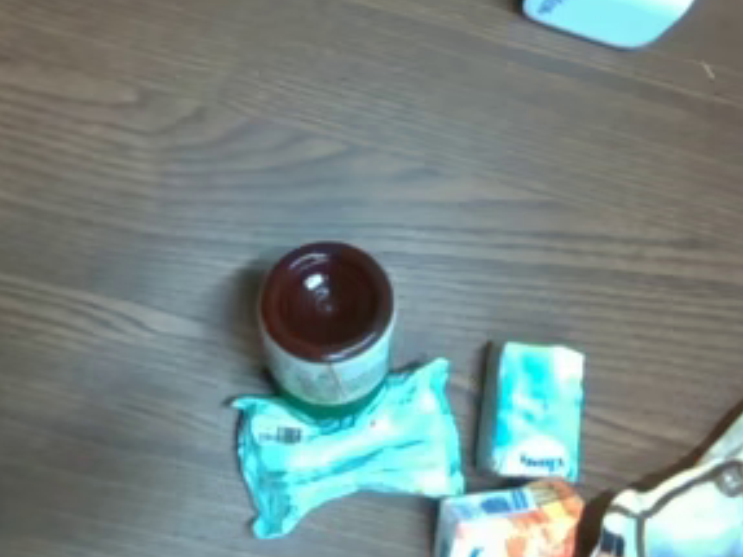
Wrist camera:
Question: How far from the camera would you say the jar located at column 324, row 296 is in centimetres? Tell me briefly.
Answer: Around 40.4 cm.

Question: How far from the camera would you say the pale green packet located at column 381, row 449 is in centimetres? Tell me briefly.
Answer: Around 45.5 cm.

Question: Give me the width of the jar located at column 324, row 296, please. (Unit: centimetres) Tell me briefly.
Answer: 6.3 cm wide.

